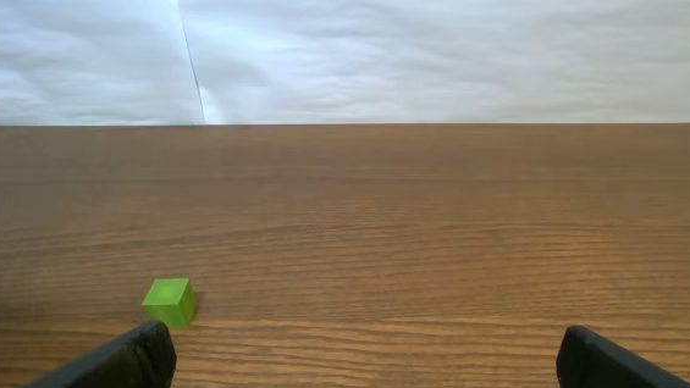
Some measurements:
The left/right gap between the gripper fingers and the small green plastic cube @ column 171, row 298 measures 0.14 metres to the left.
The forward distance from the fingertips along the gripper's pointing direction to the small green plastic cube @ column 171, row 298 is 0.15 metres.
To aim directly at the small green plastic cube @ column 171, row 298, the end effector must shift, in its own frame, down.
